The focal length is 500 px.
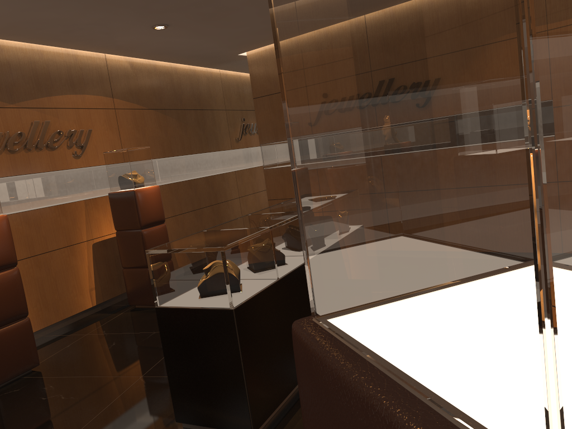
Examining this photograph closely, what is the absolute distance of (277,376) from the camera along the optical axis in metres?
3.31

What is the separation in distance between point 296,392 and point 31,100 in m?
4.51

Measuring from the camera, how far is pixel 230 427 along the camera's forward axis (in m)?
3.08

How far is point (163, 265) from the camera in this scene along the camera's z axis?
309 centimetres

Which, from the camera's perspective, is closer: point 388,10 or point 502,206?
point 502,206

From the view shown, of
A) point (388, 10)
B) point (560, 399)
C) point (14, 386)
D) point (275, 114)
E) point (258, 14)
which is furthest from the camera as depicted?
point (275, 114)

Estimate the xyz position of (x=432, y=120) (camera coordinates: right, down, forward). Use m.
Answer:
(0.10, -0.07, 0.35)

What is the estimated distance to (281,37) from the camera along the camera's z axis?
23.6 inches

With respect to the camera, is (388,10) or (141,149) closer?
(388,10)

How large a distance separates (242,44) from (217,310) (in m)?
5.24

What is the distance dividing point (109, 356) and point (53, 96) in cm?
323

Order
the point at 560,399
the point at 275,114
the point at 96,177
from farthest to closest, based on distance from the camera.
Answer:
the point at 275,114 > the point at 96,177 > the point at 560,399

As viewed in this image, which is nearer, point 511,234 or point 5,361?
point 511,234

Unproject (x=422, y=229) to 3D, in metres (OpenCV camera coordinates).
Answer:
(0.11, 0.01, 0.39)

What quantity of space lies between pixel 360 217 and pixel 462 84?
192 mm

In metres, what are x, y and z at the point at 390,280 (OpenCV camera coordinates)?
(0.10, 0.06, 0.45)

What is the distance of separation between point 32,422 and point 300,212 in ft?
12.8

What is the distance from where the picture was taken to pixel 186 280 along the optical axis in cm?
303

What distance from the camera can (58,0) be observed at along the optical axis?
441 centimetres

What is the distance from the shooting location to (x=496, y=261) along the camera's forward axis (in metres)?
0.32

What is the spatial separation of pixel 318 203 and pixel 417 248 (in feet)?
0.65

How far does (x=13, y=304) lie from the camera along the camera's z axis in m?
4.50

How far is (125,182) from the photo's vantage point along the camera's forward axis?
6.04 meters
